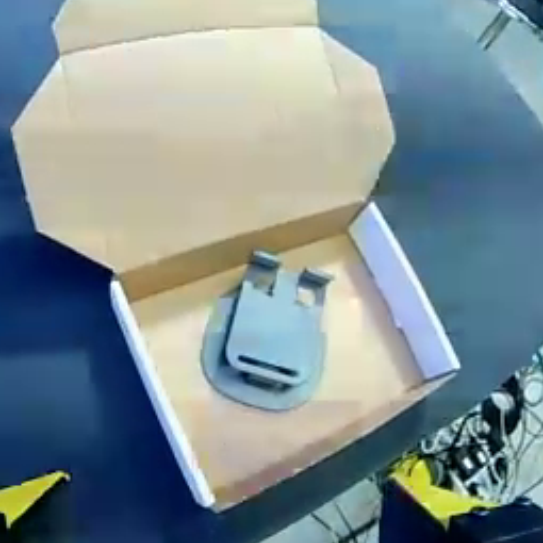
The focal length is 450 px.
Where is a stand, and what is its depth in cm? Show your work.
Position in the image: (271, 343)
Edges: (249, 404), (287, 271)
Size in the image = √((287 - 249)² + (404 - 271)²) = 138 px
True size ≈ 9.2 cm
Distance from the camera = focal length · true size / size in the image = 450 · 9.2 / 138 = 30.0 cm
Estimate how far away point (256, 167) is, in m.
0.276
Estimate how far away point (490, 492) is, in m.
1.101
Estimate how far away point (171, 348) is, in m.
0.286
